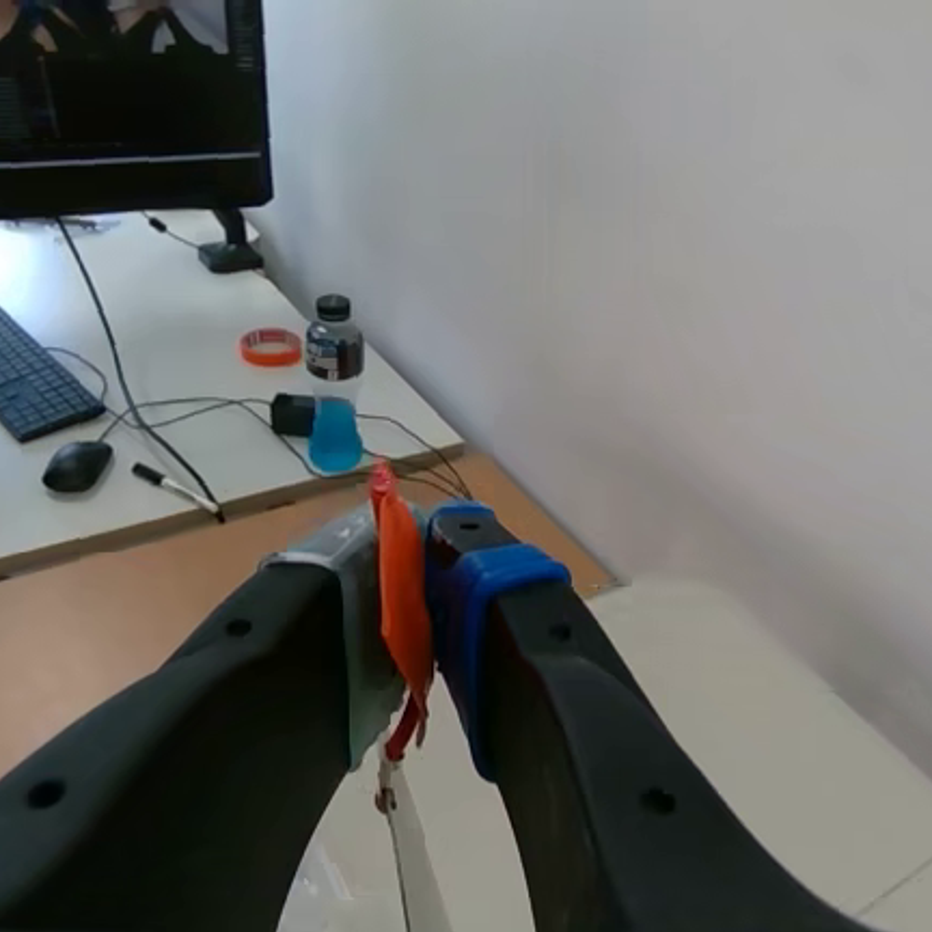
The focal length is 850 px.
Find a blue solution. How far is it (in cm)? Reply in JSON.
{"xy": [333, 447], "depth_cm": 107.9}
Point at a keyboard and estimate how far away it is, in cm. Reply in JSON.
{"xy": [31, 393], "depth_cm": 110.9}
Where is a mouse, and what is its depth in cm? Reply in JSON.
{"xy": [78, 464], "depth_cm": 99.3}
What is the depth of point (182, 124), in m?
1.207
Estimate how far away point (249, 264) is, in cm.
152.7
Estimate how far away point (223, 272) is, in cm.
148.9
